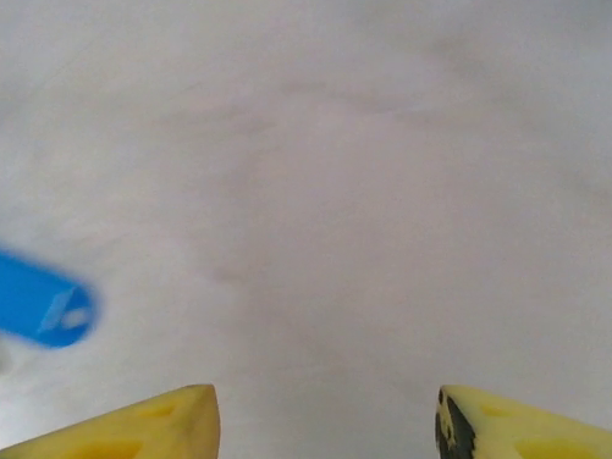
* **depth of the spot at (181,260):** 160 millimeters.
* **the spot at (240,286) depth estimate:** 162 millimeters.
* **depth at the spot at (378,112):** 179 millimeters.
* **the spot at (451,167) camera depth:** 180 millimeters.
